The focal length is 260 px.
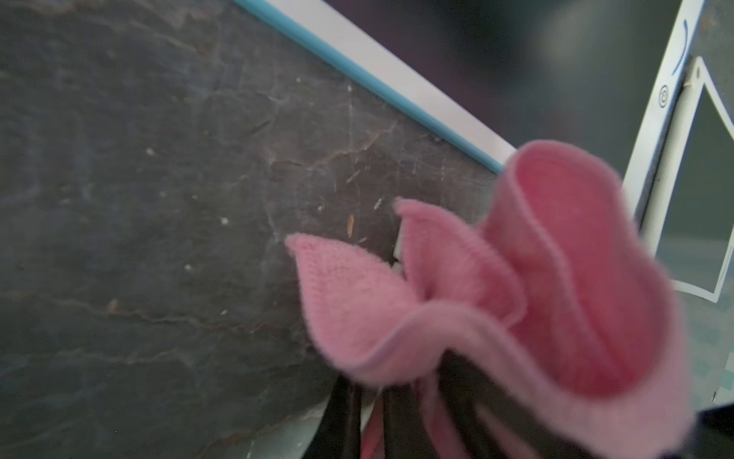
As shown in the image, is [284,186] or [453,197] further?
[453,197]

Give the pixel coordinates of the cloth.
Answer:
(556, 277)

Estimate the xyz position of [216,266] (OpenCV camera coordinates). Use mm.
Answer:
(-41, 11, 69)

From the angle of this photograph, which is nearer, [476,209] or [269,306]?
[269,306]

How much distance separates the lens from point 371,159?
0.274 ft

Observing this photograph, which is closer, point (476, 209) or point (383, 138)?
point (383, 138)

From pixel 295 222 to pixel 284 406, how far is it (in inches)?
2.23

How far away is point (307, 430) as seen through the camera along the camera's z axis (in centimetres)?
8.8

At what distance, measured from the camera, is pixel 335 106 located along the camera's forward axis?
7.6 cm

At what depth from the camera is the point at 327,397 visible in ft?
0.294

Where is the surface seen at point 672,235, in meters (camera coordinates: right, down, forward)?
(0.229, 0.009, 0.193)

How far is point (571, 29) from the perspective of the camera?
111 mm

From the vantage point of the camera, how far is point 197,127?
2.49 inches

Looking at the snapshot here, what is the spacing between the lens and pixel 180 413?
7.1 cm

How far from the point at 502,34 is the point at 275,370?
13.5 centimetres

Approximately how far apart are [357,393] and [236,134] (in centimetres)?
7.6

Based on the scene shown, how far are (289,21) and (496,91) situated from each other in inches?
3.02

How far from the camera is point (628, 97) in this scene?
137 millimetres
